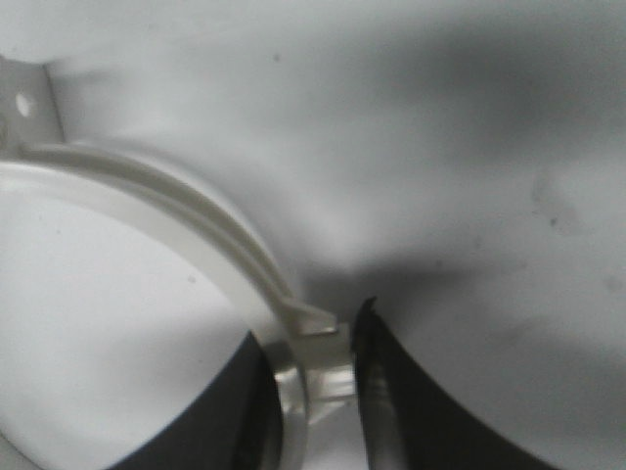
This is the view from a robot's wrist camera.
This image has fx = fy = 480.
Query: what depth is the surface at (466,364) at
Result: About 0.127 meters.
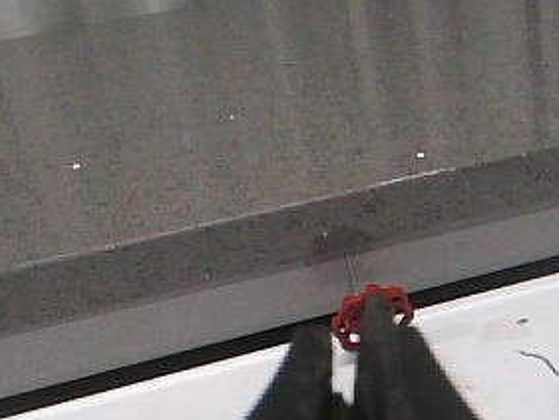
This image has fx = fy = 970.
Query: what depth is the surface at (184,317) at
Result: About 0.627 meters.
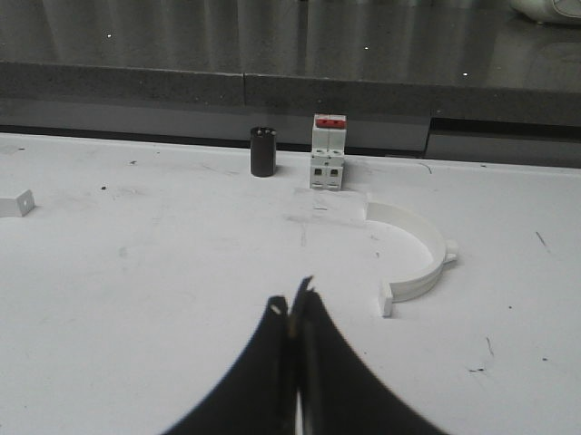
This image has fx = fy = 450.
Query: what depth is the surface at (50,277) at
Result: About 0.363 meters.
